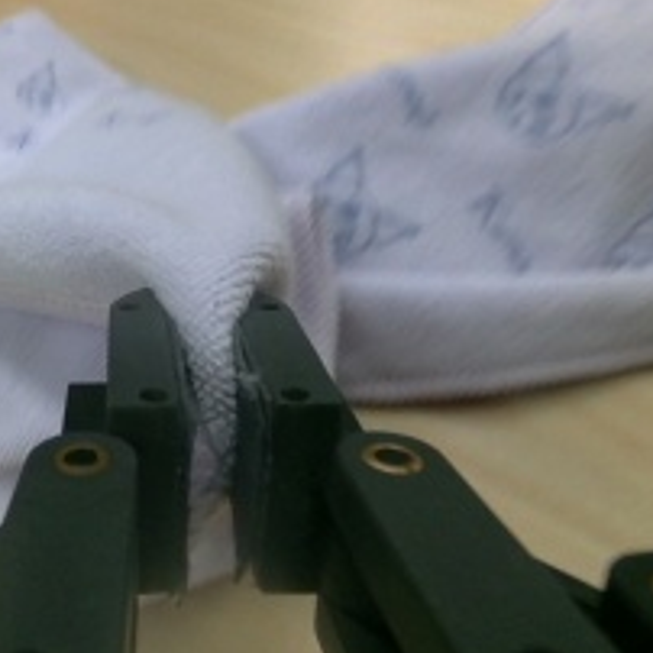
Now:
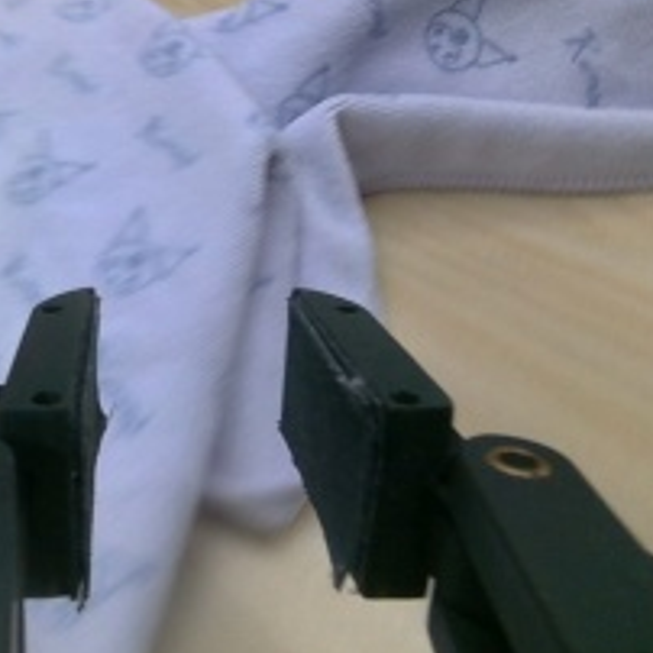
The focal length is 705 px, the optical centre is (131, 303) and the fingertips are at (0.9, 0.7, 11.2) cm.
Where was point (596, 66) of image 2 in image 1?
[511, 229]
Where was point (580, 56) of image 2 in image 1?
[490, 221]
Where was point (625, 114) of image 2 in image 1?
[554, 279]
